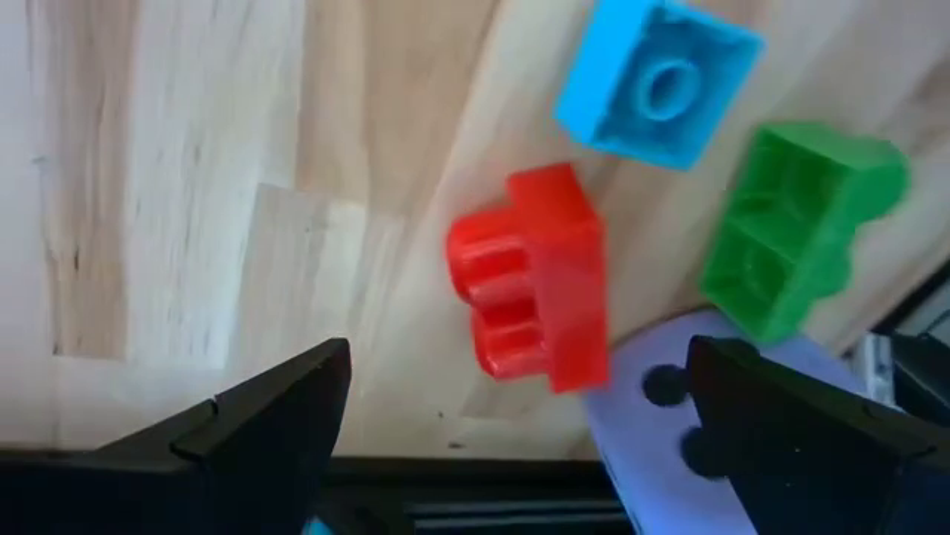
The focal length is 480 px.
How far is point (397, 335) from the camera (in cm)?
16.1
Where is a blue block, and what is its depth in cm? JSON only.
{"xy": [664, 60], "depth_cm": 10.1}
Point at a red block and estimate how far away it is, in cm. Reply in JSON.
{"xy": [523, 247], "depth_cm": 11.6}
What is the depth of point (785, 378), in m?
0.082
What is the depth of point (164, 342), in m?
0.141
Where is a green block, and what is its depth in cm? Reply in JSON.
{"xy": [823, 180], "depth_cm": 12.9}
